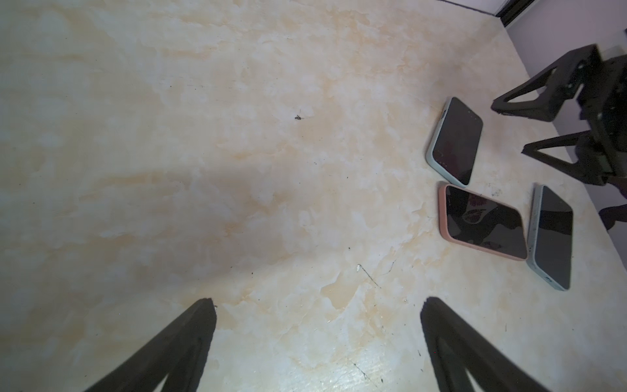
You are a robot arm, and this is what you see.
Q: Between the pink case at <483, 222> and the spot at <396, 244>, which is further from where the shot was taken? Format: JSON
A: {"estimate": "pink case at <483, 222>"}
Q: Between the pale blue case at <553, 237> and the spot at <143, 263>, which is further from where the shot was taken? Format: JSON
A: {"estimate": "pale blue case at <553, 237>"}
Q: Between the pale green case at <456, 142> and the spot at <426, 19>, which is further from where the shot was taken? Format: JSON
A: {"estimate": "spot at <426, 19>"}
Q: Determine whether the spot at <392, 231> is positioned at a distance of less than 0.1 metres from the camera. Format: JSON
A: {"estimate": false}
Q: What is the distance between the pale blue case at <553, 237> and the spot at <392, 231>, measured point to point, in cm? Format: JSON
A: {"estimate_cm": 29}
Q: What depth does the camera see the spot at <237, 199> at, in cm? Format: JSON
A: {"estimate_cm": 22}
